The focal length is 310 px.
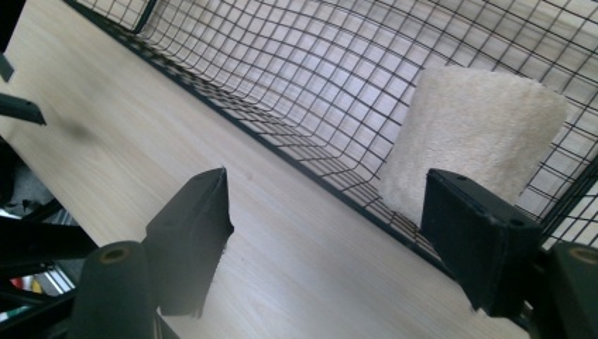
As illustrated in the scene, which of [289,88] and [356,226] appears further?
[289,88]

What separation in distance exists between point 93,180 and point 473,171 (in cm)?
33.9

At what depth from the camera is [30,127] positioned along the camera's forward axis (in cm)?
36.3

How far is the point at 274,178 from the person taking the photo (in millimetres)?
236

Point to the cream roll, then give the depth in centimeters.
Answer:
(473, 139), 13.1 centimeters

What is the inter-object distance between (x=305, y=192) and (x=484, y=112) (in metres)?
0.128

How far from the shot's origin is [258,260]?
0.237 meters

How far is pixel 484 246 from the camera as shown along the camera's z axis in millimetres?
70

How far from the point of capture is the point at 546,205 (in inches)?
6.75

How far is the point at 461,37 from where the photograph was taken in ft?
0.637

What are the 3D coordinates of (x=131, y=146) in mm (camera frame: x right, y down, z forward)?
(-161, -23, 296)

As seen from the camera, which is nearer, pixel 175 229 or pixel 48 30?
pixel 175 229

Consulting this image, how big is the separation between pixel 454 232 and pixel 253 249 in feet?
0.592

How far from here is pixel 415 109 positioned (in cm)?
15.2

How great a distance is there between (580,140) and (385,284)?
0.138 metres

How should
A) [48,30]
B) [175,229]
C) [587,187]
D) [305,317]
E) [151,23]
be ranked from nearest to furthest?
[175,229], [587,187], [305,317], [151,23], [48,30]

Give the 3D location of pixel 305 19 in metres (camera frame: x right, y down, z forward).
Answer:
(0.006, -0.117, 0.237)

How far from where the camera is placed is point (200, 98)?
166mm
